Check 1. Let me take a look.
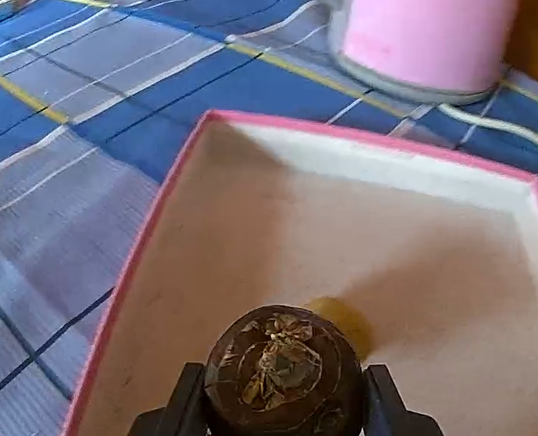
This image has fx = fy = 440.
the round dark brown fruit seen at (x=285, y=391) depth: 3.7 inches
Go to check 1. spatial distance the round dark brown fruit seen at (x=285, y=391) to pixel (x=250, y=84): 10.4 inches
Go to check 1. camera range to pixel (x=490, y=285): 7.7 inches
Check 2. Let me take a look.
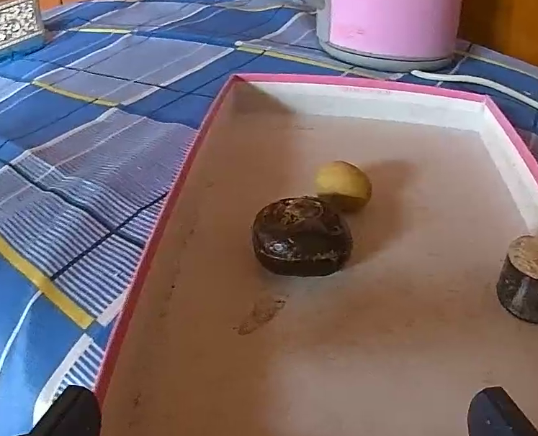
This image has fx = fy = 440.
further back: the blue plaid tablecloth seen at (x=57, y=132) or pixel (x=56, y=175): the blue plaid tablecloth seen at (x=57, y=132)
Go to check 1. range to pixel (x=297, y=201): 8.9 inches
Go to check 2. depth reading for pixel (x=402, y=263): 7.9 inches
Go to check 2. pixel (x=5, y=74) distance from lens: 18.9 inches
